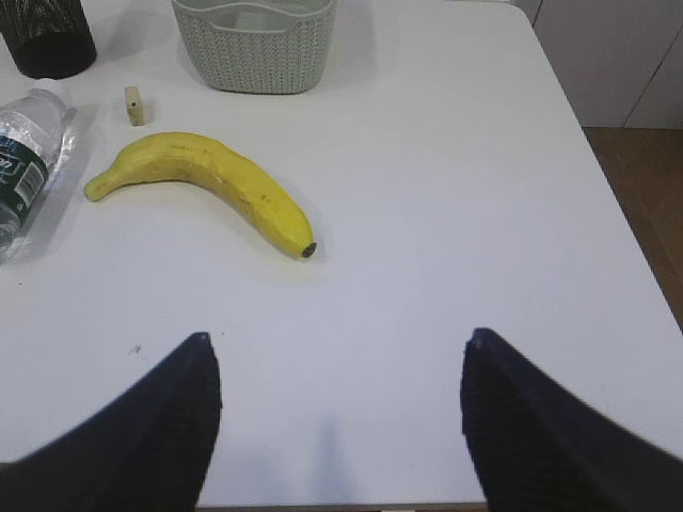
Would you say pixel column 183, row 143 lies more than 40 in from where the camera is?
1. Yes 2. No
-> 2
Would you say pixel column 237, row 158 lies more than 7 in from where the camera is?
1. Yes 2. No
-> 1
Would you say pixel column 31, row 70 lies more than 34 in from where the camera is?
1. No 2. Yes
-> 1
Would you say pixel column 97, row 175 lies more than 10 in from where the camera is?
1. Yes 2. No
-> 1
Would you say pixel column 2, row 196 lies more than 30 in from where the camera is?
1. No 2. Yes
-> 1
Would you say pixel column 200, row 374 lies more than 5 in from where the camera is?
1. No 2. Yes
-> 1
